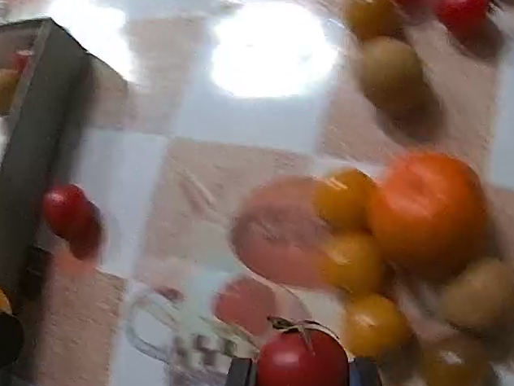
In the frame, the large orange at (426, 215) relative to the red cherry tomato at (302, 374) is on the right.
Vertical direction in the photo, the red cherry tomato at (302, 374) to the large orange at (426, 215): up.
